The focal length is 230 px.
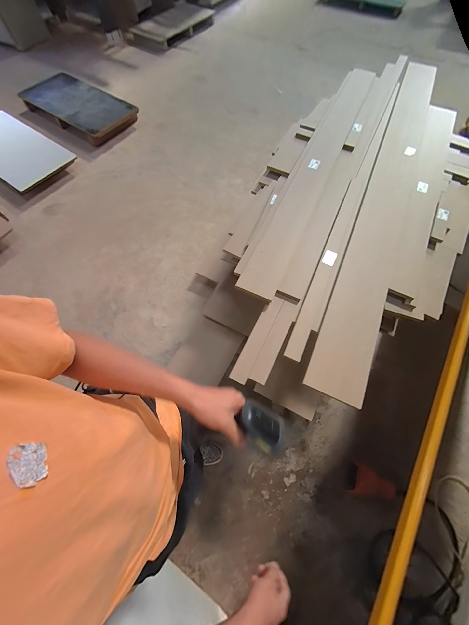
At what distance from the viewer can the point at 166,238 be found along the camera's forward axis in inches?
73.48

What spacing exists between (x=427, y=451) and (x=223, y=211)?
1.967 meters

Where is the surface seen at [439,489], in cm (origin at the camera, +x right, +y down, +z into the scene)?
(114.4, 98.8, 128.0)

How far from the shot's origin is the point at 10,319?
0.270 metres

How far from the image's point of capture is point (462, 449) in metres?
1.311

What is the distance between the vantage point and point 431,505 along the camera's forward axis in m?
1.210

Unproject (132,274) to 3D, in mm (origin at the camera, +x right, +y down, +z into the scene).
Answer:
(-798, -298, 1805)

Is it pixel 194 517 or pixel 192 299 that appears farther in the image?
pixel 192 299

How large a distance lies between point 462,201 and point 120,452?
4.959ft

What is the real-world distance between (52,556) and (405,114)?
1.889m

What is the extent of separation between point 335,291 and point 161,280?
4.402 feet

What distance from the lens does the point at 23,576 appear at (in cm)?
17.2

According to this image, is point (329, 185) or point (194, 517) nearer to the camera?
point (329, 185)

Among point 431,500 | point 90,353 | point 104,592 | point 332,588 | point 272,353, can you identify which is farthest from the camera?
point 431,500

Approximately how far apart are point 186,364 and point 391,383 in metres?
1.233

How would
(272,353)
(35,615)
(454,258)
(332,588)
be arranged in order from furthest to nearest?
(332,588) > (454,258) > (272,353) > (35,615)

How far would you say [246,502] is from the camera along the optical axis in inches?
46.84

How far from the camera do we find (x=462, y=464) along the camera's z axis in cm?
127.7

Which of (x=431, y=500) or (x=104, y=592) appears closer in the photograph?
(x=104, y=592)

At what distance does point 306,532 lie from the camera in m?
1.142

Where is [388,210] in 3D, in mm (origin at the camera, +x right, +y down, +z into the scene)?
(638, -421, 950)

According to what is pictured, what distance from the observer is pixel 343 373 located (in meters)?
0.683

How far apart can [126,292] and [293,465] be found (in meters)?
1.609
